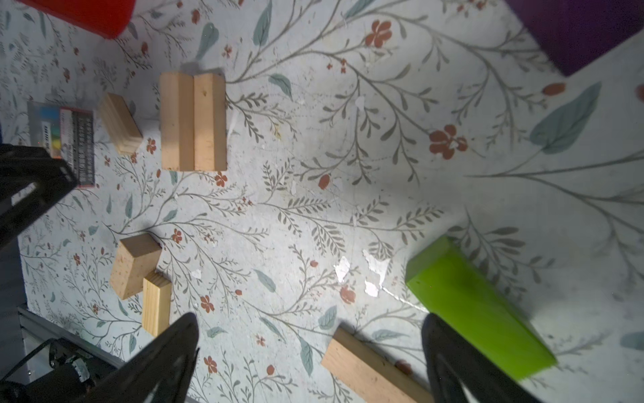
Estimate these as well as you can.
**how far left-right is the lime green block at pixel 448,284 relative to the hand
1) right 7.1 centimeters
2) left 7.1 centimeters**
1

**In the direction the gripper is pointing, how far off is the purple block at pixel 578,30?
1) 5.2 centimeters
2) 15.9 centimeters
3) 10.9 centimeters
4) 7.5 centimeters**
1

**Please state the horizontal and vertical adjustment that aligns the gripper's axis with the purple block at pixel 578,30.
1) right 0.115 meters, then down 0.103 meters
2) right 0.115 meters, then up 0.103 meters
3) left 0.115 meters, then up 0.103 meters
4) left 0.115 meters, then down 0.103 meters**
2

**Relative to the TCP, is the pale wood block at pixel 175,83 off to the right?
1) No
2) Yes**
1

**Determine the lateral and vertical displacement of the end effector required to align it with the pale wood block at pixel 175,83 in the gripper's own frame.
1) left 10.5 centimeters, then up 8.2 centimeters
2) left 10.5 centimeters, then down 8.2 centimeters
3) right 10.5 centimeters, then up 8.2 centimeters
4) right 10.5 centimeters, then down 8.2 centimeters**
1

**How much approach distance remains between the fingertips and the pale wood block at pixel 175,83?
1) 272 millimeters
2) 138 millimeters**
2

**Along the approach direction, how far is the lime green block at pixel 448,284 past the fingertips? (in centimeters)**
2.0 centimeters

